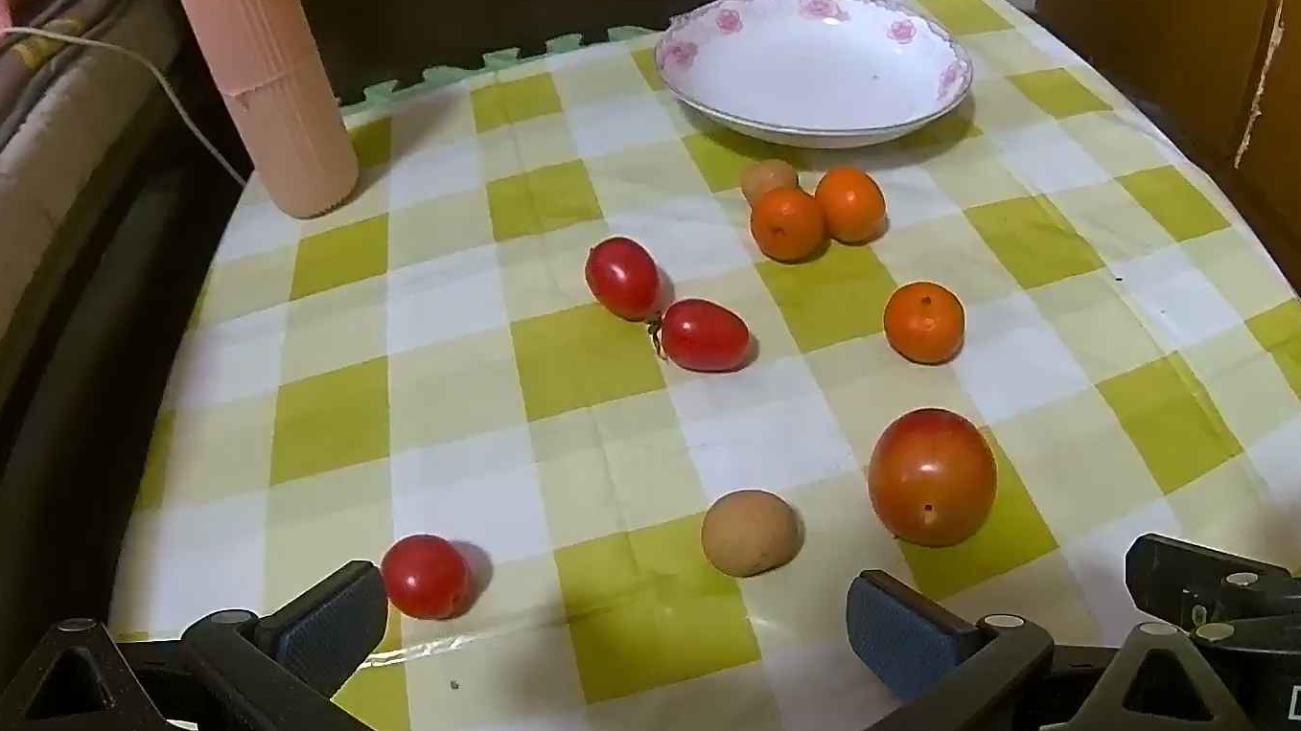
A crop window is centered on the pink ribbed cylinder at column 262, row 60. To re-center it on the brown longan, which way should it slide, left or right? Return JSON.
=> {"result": "right"}
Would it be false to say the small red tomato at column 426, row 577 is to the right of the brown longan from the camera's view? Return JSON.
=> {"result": "yes"}
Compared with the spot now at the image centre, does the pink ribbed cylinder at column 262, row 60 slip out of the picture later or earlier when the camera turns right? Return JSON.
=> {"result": "earlier"}
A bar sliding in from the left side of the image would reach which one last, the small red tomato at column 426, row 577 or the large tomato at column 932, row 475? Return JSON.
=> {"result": "the large tomato"}
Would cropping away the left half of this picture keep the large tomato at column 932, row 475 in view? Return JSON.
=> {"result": "yes"}
